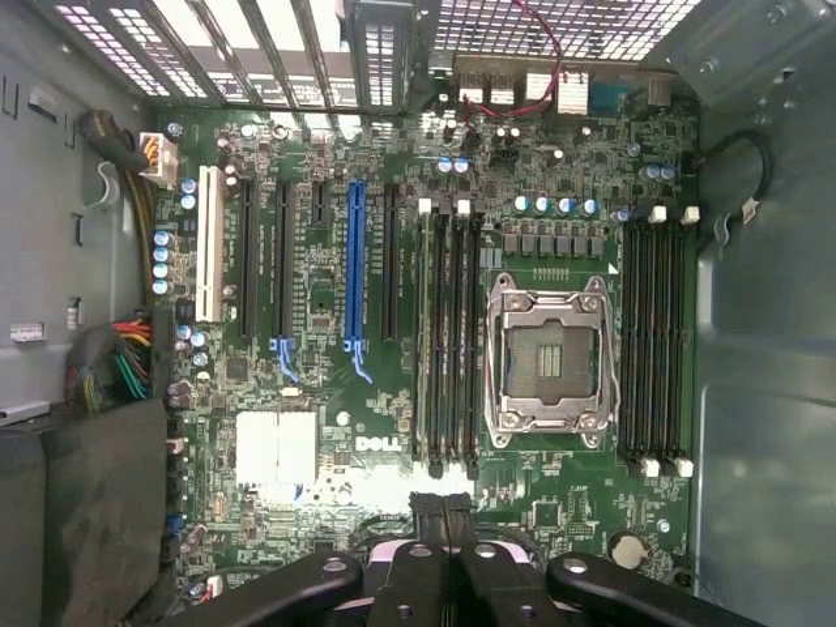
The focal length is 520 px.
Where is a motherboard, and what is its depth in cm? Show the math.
Pixel: (393, 290)
Edge pixels: (173, 339), (690, 338)
Size in the image = √((690 − 173)² + (339 − 338)²) = 517 px
True size ≈ 30.5 cm
Depth = focal length × true size / size in the image = 520 × 30.5 / 517 = 30.7 cm
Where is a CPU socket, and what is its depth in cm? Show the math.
Pixel: (550, 369)
Edge pixels: (551, 291), (551, 433)
Size in the image = 433 − 291 = 142 px
True size ≈ 8.3 cm
Depth = focal length × true size / size in the image = 520 × 8.3 / 142 = 30.4 cm
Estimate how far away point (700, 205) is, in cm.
31.1
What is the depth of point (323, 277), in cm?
30.1
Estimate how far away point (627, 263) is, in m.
0.309
